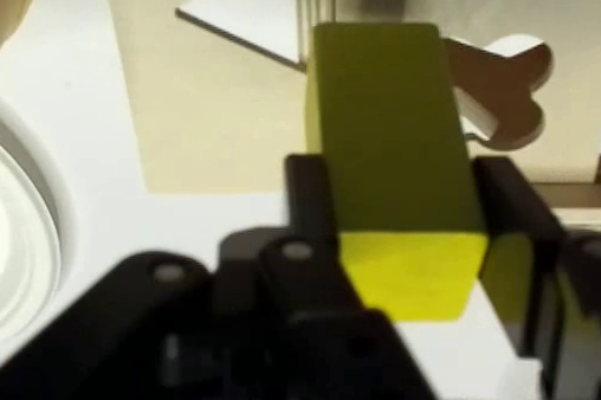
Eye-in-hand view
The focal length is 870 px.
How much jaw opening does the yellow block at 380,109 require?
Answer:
3 cm
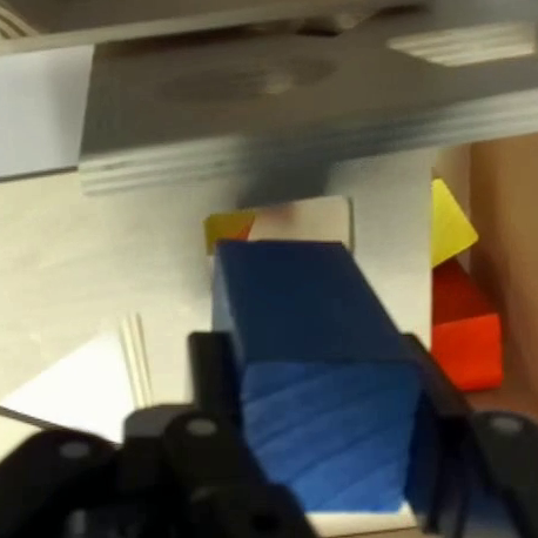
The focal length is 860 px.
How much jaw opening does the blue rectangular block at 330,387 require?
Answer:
3 cm
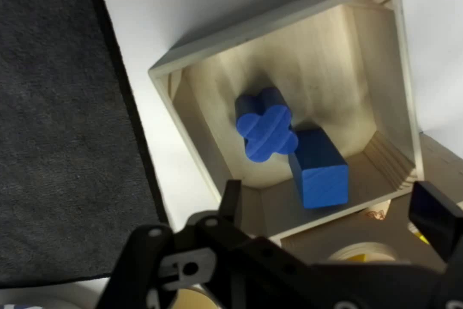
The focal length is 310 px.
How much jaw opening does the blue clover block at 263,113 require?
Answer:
3 cm
